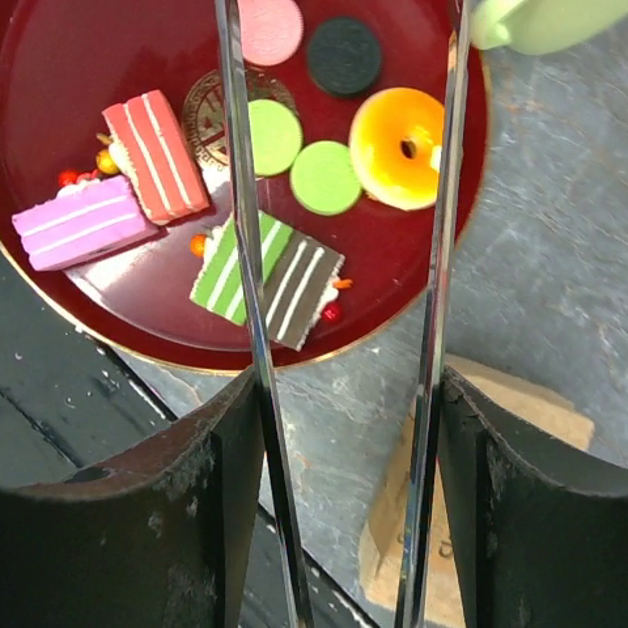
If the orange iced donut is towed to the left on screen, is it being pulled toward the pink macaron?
yes
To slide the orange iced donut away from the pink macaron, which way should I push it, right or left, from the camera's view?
right
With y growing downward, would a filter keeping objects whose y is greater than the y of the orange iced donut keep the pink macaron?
no
